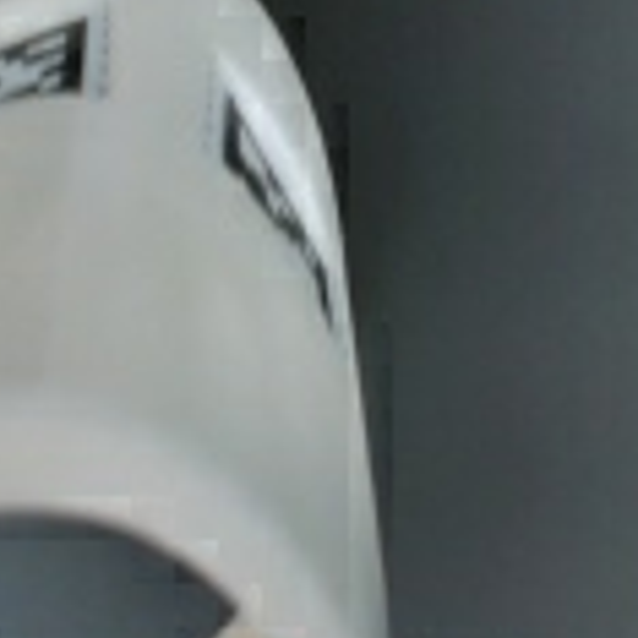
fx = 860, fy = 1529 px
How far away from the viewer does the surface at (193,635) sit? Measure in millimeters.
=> about 188 mm
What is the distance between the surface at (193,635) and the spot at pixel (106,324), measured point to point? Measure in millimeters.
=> about 118 mm
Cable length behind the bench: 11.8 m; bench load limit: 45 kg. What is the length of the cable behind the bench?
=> 11.8 m
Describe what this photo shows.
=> A blurry close-up shows a smooth, pale, curved object with two dark printed marks near the top. Its lower edge arches over a darker area at the bottom left. The background on the right is plain dark grey.
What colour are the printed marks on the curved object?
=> Black
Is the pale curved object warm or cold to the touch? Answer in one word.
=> Unknown
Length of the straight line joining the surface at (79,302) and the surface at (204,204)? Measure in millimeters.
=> about 18 mm
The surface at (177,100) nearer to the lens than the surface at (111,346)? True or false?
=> false
